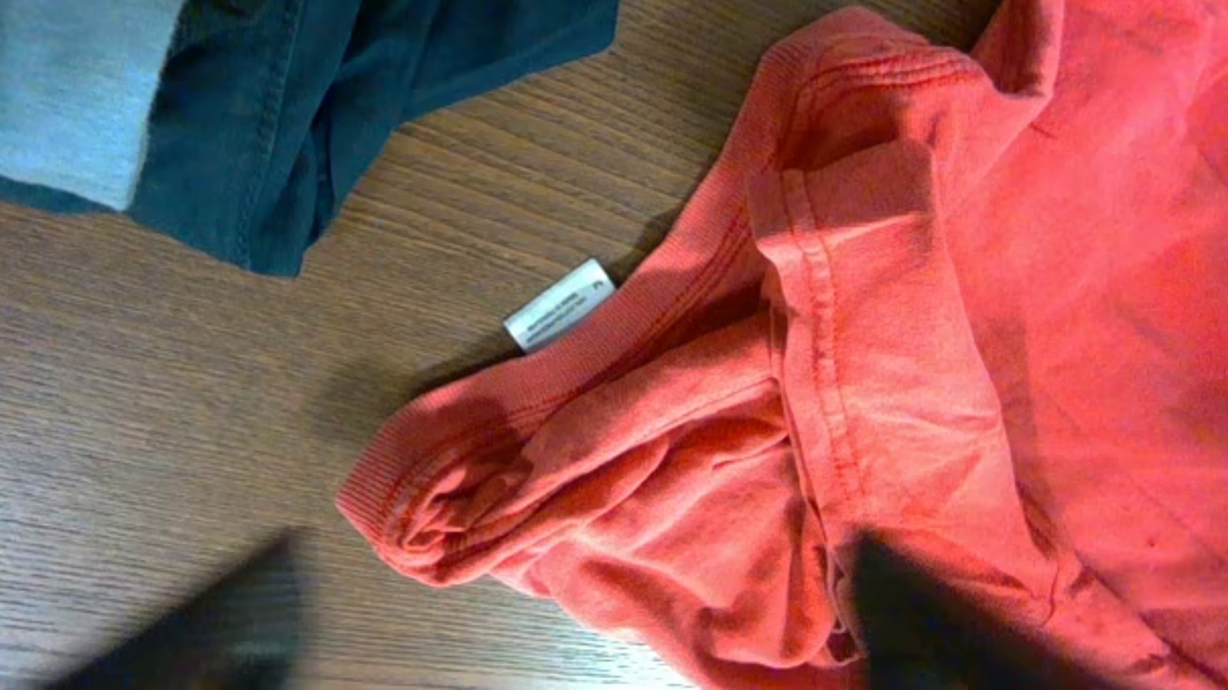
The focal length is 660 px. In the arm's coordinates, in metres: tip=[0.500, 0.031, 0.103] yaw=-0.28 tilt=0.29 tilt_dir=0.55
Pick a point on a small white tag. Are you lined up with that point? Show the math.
Small white tag: pixel (563, 305)
Spot straight below the gripper: (509, 354)
Gap right in the picture ≈ 0.016 m
Gap up in the picture ≈ 0.014 m
Picture right, in the arm's axes = (cos(yaw), sin(yaw)) = (cos(-0.28), sin(-0.28)) = (0.961, -0.276)
Picture up, in the arm's axes = (-sin(yaw), cos(yaw)) = (0.276, 0.961)
Move = gap right × picture right + gap up × picture up = 0.016 × (0.961, -0.276) + 0.014 × (0.276, 0.961) = (0.019, 0.009) m
New position = tip + move = (0.500, 0.031) + (0.019, 0.009) = (0.519, 0.040) m
Distance to move = √(0.019² + 0.009²) = 0.021 m
Lined up (within 0.02 m)? 0.021 ≥ 0.02, so no
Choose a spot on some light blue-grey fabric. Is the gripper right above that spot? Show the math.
Light blue-grey fabric: pixel (47, 27)
Spot straight below the gripper: (509, 354)
Gap right in the picture ≈ -0.075 m
Gap up in the picture ≈ 0.075 m
Picture right, in the arm's axes = (cos(yaw), sin(yaw)) = (cos(-0.28), sin(-0.28)) = (0.961, -0.276)
Picture up, in the arm's axes = (-sin(yaw), cos(yaw)) = (0.276, 0.961)
Move = gap right × picture right + gap up × picture up = -0.075 × (0.961, -0.276) + 0.075 × (0.276, 0.961) = (-0.051, 0.093) m
New position = tip + move = (0.500, 0.031) + (-0.051, 0.093) = (0.449, 0.124) m
Distance to move = √((-0.051)² + 0.093²) = 0.106 m
Lined up (within 0.02 m)? 0.106 ≥ 0.02, so no
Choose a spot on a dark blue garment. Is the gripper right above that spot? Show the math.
Dark blue garment: pixel (327, 47)
Spot straight below the gripper: (509, 354)
Gap right in the picture ≈ -0.040 m
Gap up in the picture ≈ 0.079 m
Picture right, in the arm's axes = (cos(yaw), sin(yaw)) = (cos(-0.28), sin(-0.28)) = (0.961, -0.276)
Picture up, in the arm's axes = (-sin(yaw), cos(yaw)) = (0.276, 0.961)
Move = gap right × picture right + gap up × picture up = -0.040 × (0.961, -0.276) + 0.079 × (0.276, 0.961) = (-0.017, 0.087) m
New position = tip + move = (0.500, 0.031) + (-0.017, 0.087) = (0.483, 0.118) m
Distance to move = √((-0.017)² + 0.087²) = 0.089 m
Lined up (within 0.02 m)? 0.089 ≥ 0.02, so no
